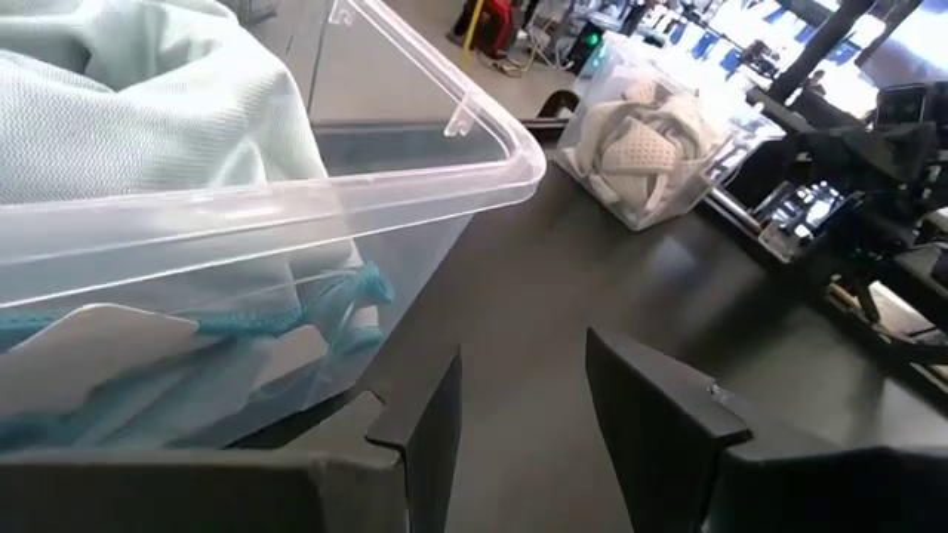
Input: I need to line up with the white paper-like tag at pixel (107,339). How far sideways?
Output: 9.1 centimeters left.
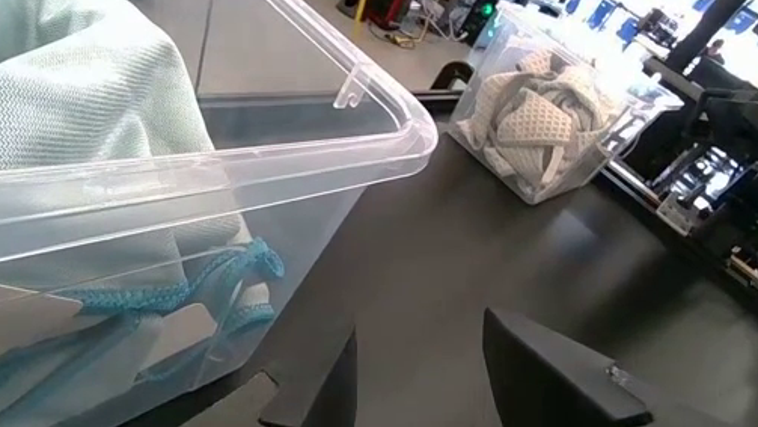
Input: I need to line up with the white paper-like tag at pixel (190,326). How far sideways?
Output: 7.5 centimeters left.
